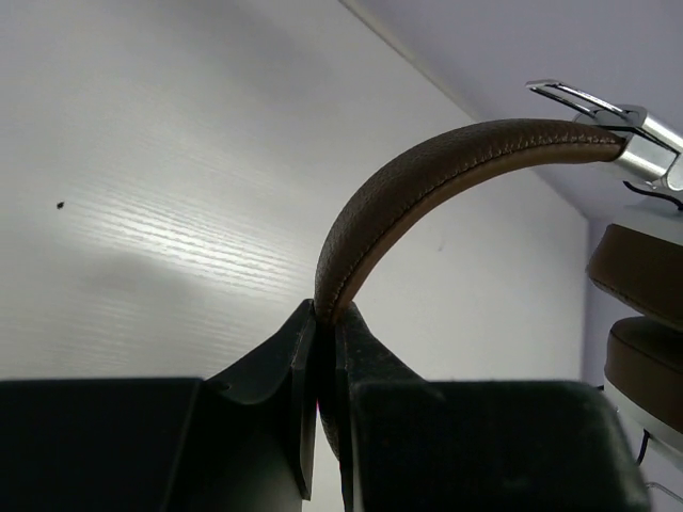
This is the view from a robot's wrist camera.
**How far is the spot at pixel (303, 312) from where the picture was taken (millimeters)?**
127 mm.

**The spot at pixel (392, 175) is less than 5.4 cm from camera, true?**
Nope.

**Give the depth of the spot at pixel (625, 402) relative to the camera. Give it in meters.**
0.164 m.

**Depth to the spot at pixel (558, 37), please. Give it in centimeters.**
42.9 cm.

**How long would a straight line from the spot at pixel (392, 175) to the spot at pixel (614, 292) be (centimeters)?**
9.9 cm.

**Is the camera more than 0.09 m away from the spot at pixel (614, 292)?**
Yep.

